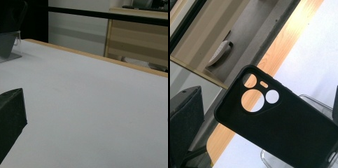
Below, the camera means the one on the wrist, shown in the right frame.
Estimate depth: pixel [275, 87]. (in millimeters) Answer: 188
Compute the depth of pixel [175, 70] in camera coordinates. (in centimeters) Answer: 116.6
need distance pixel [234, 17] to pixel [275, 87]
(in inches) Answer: 50.4
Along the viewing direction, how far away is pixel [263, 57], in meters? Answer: 0.427
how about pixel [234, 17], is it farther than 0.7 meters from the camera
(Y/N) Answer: Y.
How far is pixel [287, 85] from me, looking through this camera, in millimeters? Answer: 311
